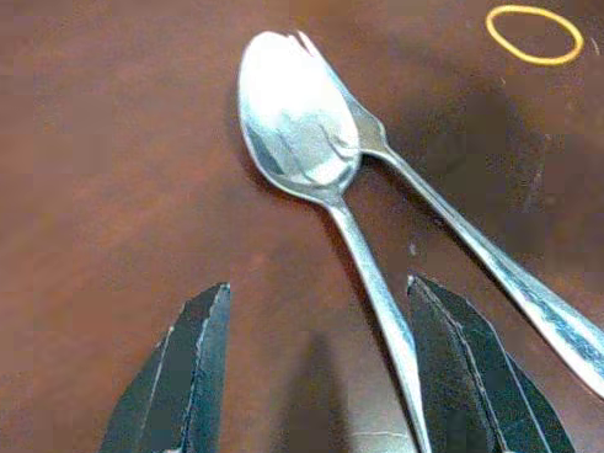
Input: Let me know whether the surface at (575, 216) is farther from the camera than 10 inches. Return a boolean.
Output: false
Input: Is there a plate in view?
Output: No
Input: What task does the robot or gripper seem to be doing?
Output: Probably picking up cutlery
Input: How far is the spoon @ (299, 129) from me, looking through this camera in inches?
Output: 7.3 inches
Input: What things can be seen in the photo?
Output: Spoon, fork, yellow band, table, gripper fingers
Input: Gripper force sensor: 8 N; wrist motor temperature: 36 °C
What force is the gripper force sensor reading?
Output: The gripper force sensor reads 8 N.
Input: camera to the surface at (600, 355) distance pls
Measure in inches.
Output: 5.8 inches
